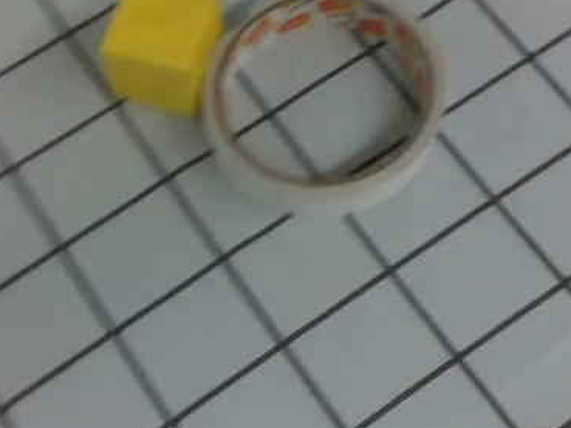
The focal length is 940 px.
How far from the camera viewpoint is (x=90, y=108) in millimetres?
383

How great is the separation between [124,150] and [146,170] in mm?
13

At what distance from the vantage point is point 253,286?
0.35 meters

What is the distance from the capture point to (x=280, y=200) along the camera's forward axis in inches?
13.90

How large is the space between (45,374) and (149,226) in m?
0.07

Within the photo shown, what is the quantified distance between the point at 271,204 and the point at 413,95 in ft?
0.24

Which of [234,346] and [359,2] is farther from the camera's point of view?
[359,2]

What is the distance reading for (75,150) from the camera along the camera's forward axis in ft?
1.23

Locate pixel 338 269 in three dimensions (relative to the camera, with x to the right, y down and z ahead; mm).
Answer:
(20, 21, 354)

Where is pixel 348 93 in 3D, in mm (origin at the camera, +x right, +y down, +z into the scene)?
(25, -48, 380)

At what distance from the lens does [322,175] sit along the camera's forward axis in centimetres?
36.6

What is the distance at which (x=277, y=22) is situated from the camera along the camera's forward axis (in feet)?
1.25

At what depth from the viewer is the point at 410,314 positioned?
345 millimetres

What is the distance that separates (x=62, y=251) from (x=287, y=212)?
88 mm

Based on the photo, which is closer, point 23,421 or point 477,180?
point 23,421

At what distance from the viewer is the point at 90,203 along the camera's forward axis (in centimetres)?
36.6

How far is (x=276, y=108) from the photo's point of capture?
379 mm

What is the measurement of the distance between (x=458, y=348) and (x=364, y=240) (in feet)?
0.17

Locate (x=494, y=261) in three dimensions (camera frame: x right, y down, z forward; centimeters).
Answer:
(7.7, 1.8, 35.2)

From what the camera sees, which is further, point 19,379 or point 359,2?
point 359,2

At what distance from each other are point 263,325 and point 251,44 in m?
0.11
